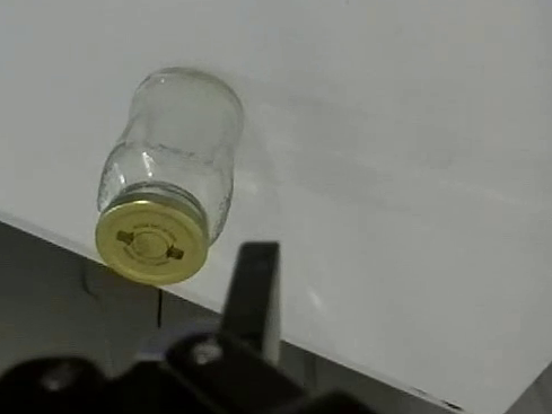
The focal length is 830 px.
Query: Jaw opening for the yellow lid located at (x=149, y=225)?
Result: about 6.4 cm
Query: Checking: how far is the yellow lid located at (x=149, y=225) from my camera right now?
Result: about 47.8 cm
